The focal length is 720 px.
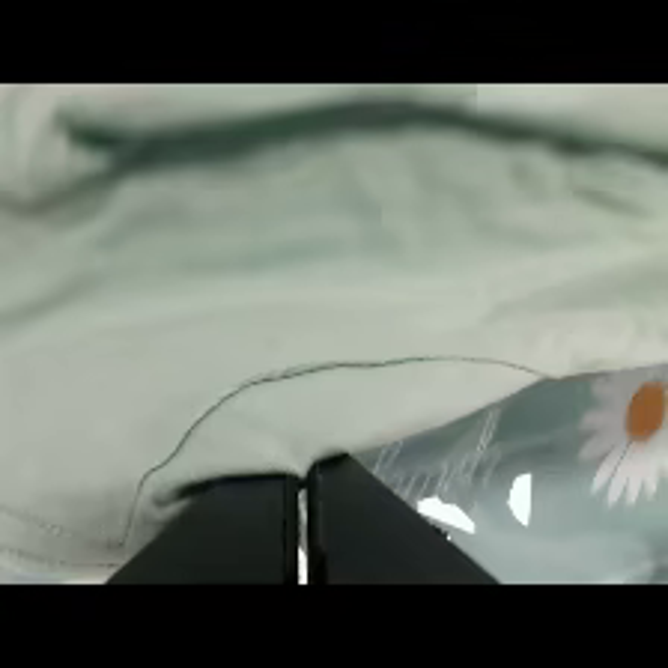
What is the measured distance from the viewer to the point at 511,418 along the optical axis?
0.407m

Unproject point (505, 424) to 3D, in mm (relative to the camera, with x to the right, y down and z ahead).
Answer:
(110, 45, 406)

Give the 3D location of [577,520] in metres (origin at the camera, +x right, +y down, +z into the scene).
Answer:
(0.167, 0.110, 0.450)

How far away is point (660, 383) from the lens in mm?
461

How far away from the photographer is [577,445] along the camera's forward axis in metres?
0.437

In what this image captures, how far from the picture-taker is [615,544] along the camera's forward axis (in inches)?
18.58

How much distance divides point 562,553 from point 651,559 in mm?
89

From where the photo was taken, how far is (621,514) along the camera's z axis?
46.9 centimetres

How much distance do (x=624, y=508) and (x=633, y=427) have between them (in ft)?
0.181

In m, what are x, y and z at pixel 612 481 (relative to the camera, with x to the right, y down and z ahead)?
(0.193, 0.087, 0.458)

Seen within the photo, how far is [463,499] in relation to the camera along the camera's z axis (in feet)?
1.321

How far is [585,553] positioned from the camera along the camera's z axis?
18.10 inches

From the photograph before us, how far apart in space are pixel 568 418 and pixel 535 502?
0.054 m

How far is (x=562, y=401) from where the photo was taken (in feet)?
1.387

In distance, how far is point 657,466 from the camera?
47.7 cm

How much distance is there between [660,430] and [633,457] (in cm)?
2.8
